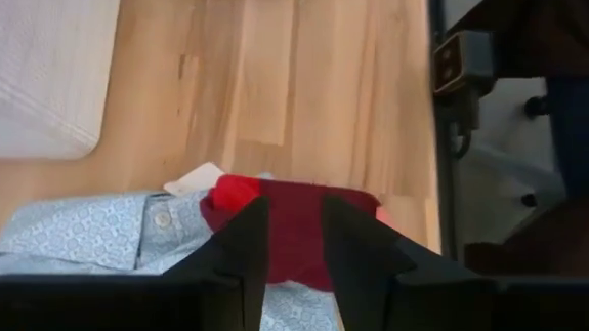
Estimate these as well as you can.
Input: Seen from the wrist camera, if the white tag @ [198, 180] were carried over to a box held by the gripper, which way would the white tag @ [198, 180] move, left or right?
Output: Right
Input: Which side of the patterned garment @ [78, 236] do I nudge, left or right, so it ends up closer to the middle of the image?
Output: Left
